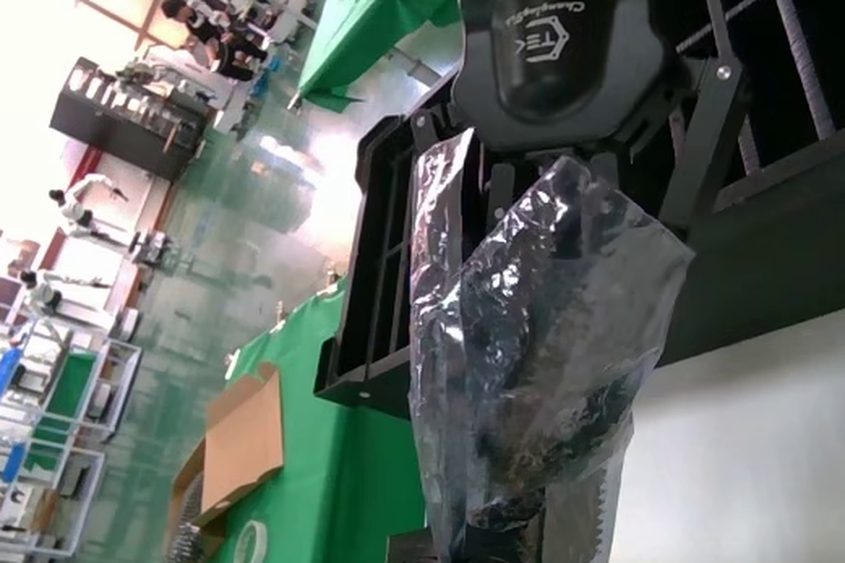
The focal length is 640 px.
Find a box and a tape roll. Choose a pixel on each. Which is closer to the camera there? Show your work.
Box: at (237, 456), depth ~ 113.5 cm
Tape roll: at (248, 562), depth ~ 101.1 cm
Compare the depths: 101.1 < 113.5
Answer: tape roll
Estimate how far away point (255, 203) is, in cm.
502.1
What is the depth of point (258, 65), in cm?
609.2
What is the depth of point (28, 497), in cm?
605.0
